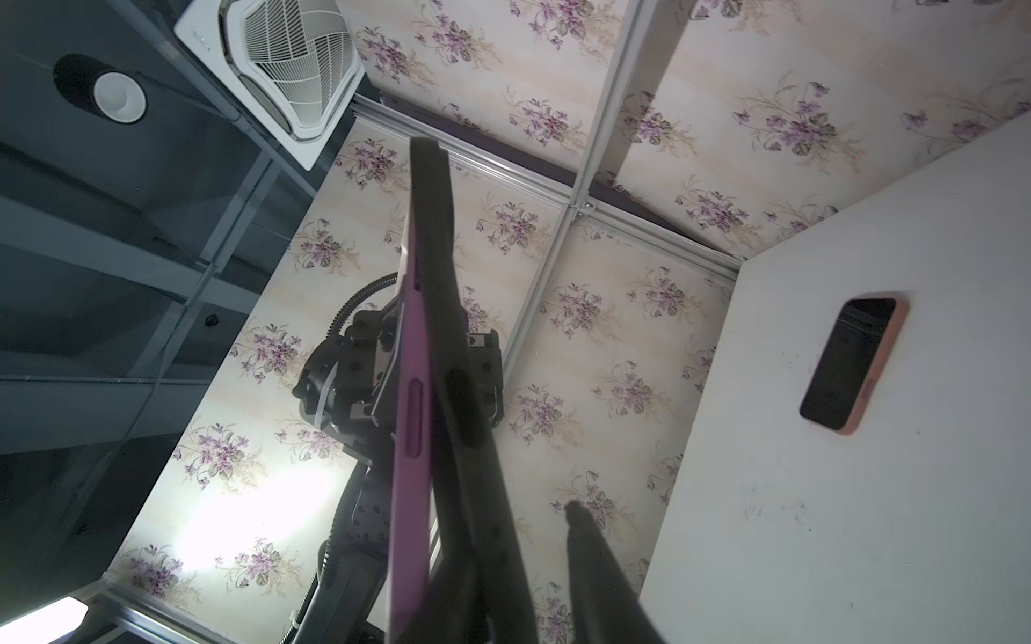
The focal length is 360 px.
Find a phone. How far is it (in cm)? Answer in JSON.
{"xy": [864, 334], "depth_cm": 40.7}
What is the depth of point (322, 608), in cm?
33.9
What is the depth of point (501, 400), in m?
0.24
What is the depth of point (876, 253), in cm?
44.8
